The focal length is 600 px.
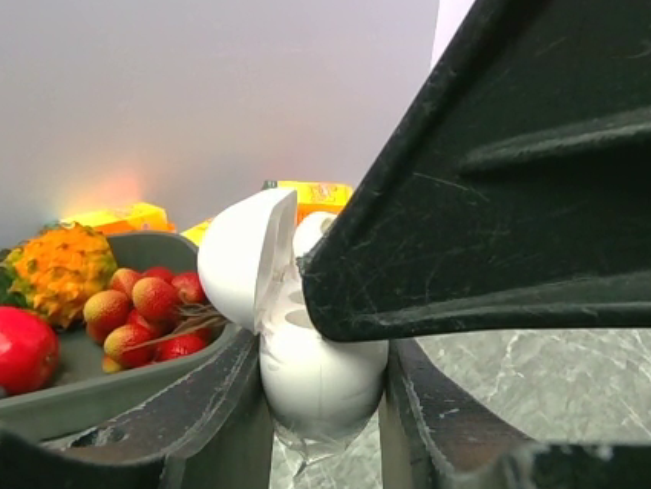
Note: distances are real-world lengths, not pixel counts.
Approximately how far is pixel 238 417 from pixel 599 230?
60 mm

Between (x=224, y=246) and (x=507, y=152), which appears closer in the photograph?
(x=507, y=152)

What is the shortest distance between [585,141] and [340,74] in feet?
2.788

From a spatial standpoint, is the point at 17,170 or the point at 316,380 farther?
the point at 17,170

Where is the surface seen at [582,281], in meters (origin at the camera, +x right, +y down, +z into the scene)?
(0.035, 0.005, 0.079)

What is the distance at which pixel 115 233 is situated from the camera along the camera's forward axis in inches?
27.06

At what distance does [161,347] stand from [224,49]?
0.405m

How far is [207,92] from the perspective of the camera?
0.776 meters

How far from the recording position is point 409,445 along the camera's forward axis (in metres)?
0.073

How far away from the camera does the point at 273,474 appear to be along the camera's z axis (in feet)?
1.587

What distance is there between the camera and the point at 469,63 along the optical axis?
0.238ft

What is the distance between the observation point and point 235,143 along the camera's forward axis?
0.831m

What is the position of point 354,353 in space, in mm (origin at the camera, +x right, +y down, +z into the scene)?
(5, 19, 103)

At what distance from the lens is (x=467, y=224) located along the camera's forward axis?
0.271 feet

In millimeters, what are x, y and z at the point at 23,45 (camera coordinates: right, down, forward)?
(-307, -203, 629)

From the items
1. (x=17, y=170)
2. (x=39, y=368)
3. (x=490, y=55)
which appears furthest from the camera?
(x=17, y=170)

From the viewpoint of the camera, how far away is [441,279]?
8.7 cm

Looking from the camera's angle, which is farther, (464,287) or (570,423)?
(570,423)

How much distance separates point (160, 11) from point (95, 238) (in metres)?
0.274

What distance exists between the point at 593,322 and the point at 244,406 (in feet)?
0.181

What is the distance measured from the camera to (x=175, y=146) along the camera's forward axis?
2.559 feet

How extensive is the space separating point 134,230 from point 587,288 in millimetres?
707

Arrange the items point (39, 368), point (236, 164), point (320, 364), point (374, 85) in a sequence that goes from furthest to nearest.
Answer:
point (374, 85)
point (236, 164)
point (39, 368)
point (320, 364)
